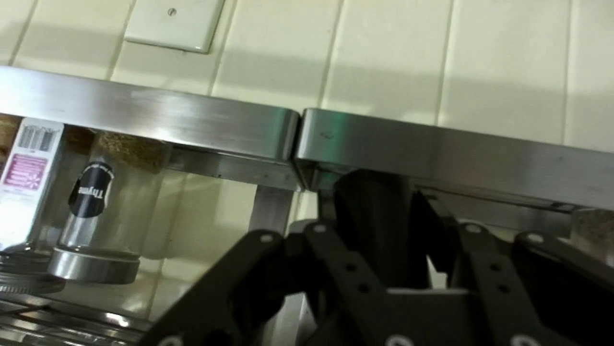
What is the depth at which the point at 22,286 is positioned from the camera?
19.2 centimetres

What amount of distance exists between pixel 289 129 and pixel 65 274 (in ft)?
0.453

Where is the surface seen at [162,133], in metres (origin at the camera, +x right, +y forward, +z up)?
(-0.068, 0.162, 0.019)

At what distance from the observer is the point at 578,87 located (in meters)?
0.240

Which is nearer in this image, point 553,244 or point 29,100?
point 553,244

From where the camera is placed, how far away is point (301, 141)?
6.19 inches

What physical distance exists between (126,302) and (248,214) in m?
0.098

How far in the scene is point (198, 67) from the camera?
266 mm

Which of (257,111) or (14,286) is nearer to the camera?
(257,111)

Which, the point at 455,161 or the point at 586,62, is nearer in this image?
the point at 455,161

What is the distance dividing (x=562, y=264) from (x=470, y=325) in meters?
0.043

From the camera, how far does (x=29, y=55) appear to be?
0.921 ft

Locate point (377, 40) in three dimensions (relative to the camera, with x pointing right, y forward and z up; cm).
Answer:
(5.0, 25.9, 9.9)

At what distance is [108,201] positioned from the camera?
0.625ft

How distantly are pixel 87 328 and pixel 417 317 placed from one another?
0.210 m

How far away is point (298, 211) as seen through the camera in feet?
0.771

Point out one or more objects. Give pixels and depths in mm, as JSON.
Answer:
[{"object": "wall", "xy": [394, 52], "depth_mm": 256}, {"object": "dark jar", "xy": [376, 230], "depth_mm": 141}, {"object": "white container", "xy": [29, 183], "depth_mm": 196}, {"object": "thyme jar", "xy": [114, 202], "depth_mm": 193}, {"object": "switch plate", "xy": [172, 21], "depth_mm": 272}]

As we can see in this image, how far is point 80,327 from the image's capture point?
21.0cm
